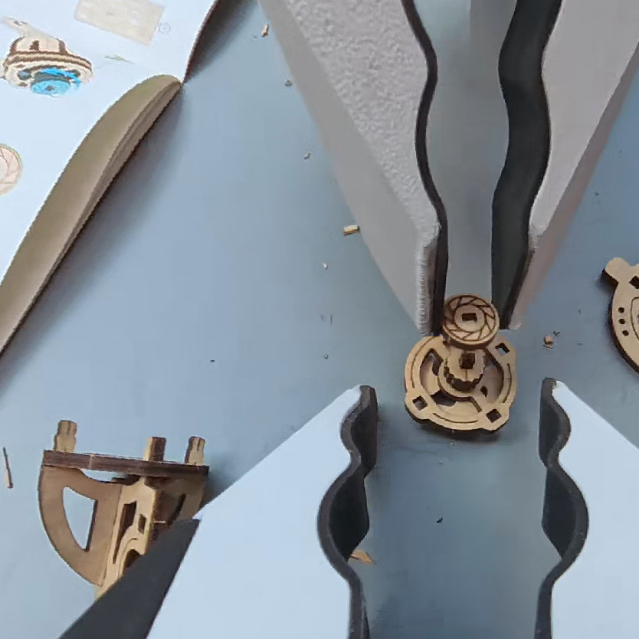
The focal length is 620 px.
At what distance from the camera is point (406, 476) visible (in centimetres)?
14.9

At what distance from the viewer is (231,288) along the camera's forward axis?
18.1 centimetres

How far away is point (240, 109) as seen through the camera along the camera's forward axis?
8.31 inches

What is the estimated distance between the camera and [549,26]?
105 mm

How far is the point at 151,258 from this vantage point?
188mm

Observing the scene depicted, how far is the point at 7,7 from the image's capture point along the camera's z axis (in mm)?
231
